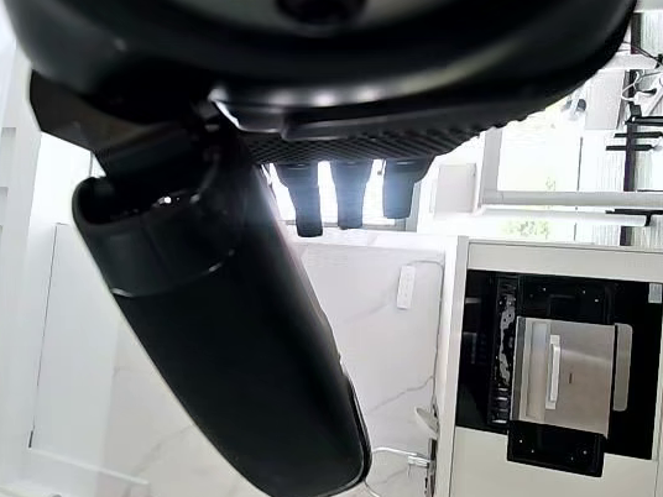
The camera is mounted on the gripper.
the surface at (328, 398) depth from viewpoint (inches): 3.0
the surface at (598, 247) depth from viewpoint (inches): 48.4
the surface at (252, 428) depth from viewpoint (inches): 2.9
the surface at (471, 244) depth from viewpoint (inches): 51.8
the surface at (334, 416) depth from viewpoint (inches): 3.1
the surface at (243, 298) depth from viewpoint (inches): 2.4
